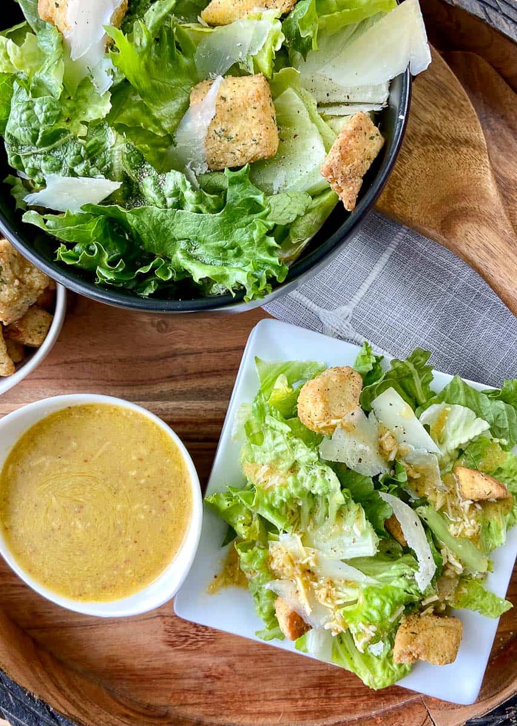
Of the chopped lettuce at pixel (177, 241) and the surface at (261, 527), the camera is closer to the chopped lettuce at pixel (177, 241).
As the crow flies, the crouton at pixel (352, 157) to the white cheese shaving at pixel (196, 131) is 64 millimeters.
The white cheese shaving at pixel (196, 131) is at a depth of 444 millimeters.
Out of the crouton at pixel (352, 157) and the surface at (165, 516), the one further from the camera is the surface at (165, 516).
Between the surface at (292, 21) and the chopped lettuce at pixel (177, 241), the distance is 100 millimeters.
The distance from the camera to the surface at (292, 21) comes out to 442 millimeters.
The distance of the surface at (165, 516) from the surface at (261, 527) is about 48 millimeters.
